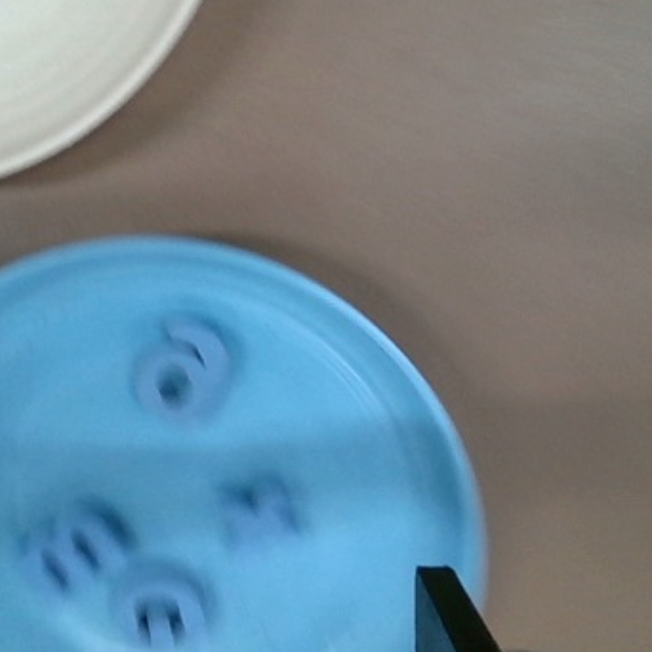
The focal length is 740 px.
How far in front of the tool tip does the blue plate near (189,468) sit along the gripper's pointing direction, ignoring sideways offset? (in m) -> approx. 0.081 m
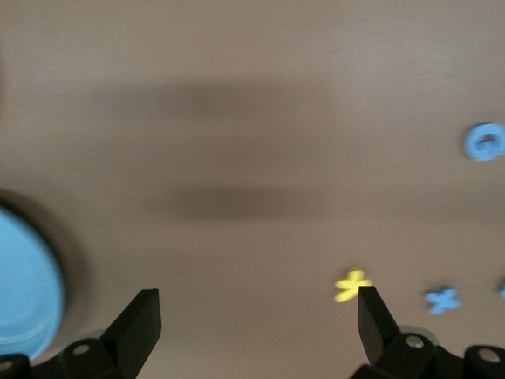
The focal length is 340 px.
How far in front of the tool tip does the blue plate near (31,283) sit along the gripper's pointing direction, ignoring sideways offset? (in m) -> approx. 0.174 m
